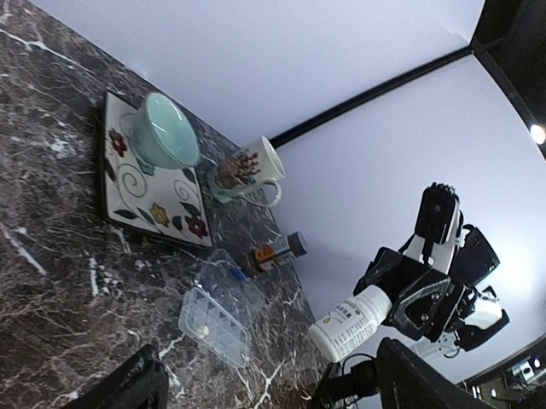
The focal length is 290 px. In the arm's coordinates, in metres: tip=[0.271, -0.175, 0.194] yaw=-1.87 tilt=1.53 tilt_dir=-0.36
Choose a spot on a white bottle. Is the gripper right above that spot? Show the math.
White bottle: at (353, 321)
Where the gripper would land: (48, 396)
Error right in the image ≈ 0.085 m
Error up in the image ≈ 0.068 m
Image right, in the arm's axes = (cos(yaw), sin(yaw)) = (cos(-1.87), sin(-1.87)) = (-0.295, -0.956)
Image up, in the arm's axes = (-sin(yaw), cos(yaw)) = (0.956, -0.295)
Move = error right × image right + error up × image up = 0.085 × (-0.295, -0.956) + 0.068 × (0.956, -0.295) = (0.040, -0.101) m
New position = tip + move = (0.271, -0.175) + (0.040, -0.101) = (0.311, -0.276) m
Length of the move = √(0.040² + (-0.101)²) = 0.109 m
Lined up (within 0.02 m)? 0.109 ≥ 0.02, so no
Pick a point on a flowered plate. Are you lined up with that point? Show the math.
Flowered plate: at (148, 199)
Where the gripper would land: (48, 396)
Error right in the image ≈ -0.018 m (measured parallel to the ground, though from here the point appears right of the landing spot)
Error up in the image ≈ 0.263 m
Image right, in the arm's axes = (cos(yaw), sin(yaw)) = (cos(-1.87), sin(-1.87)) = (-0.295, -0.956)
Image up, in the arm's axes = (-sin(yaw), cos(yaw)) = (0.956, -0.295)
Move = error right × image right + error up × image up = -0.018 × (-0.295, -0.956) + 0.263 × (0.956, -0.295) = (0.257, -0.060) m
New position = tip + move = (0.271, -0.175) + (0.257, -0.060) = (0.528, -0.235) m
Length of the move = √(0.257² + (-0.060)²) = 0.264 m
Lined up (within 0.02 m)? 0.264 ≥ 0.02, so no
